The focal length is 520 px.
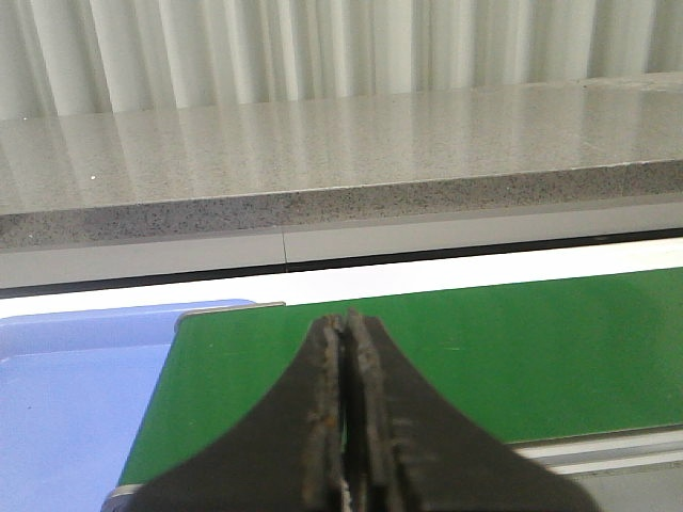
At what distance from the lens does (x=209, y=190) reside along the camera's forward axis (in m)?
0.537

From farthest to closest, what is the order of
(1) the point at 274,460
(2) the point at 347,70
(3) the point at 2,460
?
(2) the point at 347,70 → (3) the point at 2,460 → (1) the point at 274,460

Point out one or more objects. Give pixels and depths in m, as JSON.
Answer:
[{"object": "belt", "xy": [512, 352], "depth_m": 0.311}, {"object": "blue tray", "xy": [64, 395], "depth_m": 0.392}]

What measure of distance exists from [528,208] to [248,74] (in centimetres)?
61.1

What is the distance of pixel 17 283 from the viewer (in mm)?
539

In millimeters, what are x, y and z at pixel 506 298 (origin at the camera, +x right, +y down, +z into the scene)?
(114, 44, 366)

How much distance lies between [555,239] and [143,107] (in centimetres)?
76.5

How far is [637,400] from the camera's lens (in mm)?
270

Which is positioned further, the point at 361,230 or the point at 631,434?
the point at 361,230

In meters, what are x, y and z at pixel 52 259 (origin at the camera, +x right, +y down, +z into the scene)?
(-0.290, 0.025, 0.532)

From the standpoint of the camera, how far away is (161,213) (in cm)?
52.0

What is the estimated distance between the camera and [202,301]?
0.469 meters

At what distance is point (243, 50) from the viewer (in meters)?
0.954

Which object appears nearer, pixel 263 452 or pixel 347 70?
pixel 263 452

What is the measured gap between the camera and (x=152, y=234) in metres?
0.529

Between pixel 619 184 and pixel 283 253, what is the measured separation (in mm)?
359

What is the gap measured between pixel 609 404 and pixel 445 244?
313 mm

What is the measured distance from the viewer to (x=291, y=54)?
37.71 inches
